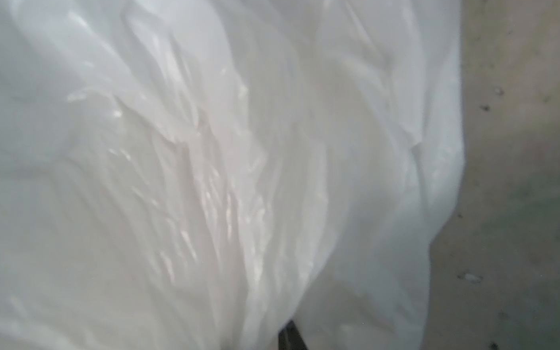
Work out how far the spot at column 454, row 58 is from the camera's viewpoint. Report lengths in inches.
About 4.2 in.
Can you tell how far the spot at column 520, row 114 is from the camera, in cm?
The camera is 10.3 cm from the spot at column 520, row 114.
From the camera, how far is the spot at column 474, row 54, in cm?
Depth: 10.6 cm.
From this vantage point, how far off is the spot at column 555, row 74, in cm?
That's 10.1 cm.
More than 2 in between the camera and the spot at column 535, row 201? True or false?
true
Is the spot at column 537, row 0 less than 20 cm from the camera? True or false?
true
